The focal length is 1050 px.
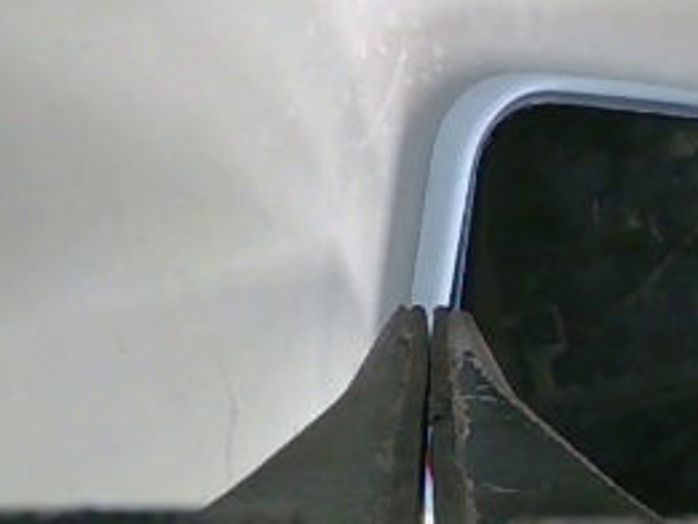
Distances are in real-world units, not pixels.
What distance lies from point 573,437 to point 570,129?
0.050 metres

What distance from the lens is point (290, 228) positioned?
0.543 feet

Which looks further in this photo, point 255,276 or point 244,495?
point 255,276

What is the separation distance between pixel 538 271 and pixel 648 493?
43mm

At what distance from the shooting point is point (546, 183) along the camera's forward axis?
0.159m

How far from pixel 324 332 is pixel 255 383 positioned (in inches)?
0.54

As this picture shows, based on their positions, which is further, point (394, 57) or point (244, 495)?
point (394, 57)

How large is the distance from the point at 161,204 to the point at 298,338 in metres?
0.031

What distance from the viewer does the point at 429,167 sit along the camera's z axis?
170 millimetres

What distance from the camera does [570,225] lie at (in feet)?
0.528

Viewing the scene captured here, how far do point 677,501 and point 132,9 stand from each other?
4.62 inches

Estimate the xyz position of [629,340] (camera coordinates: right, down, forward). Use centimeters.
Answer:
(4.5, 1.3, 16.6)

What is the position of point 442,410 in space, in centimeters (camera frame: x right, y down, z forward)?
(1.0, 1.5, 10.7)

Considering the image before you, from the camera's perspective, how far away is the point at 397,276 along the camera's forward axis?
0.566ft

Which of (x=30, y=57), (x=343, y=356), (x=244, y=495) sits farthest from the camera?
(x=343, y=356)

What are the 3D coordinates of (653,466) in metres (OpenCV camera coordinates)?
(0.051, 0.034, 0.171)

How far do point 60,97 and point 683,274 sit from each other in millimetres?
99

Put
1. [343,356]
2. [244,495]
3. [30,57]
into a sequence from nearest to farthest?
[244,495]
[30,57]
[343,356]

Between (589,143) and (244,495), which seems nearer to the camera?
(244,495)

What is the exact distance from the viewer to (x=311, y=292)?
6.65 inches

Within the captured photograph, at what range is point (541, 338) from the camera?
16.4 centimetres

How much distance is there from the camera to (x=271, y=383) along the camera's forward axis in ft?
0.558

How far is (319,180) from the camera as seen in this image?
0.165m
